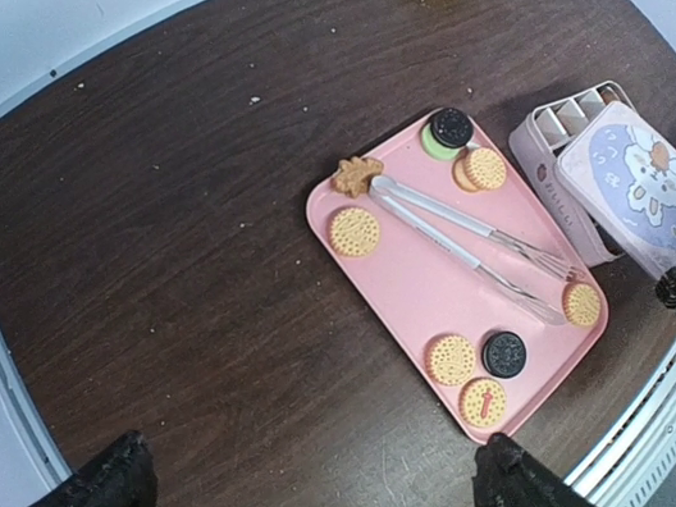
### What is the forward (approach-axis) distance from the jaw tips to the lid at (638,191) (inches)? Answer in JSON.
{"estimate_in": 11.0}

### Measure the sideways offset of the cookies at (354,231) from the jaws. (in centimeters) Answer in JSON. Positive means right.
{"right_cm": 3.5}

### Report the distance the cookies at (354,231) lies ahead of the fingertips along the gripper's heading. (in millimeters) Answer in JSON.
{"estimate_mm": 304}

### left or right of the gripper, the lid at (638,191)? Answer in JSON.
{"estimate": "right"}

